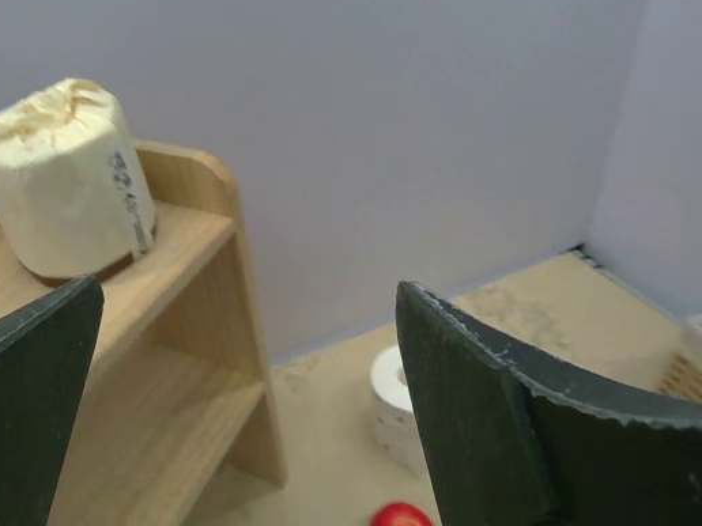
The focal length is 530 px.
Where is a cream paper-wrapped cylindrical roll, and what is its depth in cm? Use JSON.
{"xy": [64, 180], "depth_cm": 33.7}
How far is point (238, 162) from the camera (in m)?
0.662
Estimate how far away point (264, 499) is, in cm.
66.9
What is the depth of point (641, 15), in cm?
79.8
